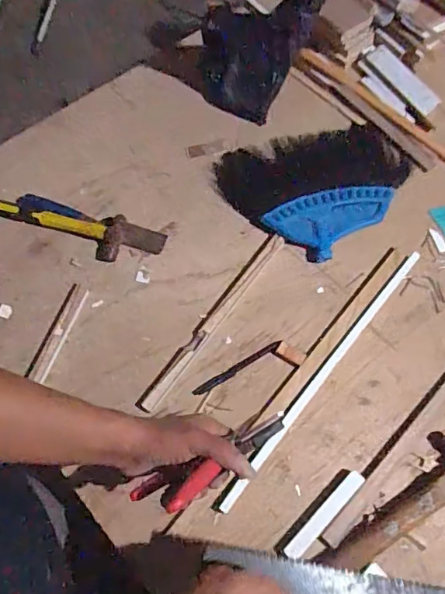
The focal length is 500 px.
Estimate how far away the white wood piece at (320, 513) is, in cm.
67.5
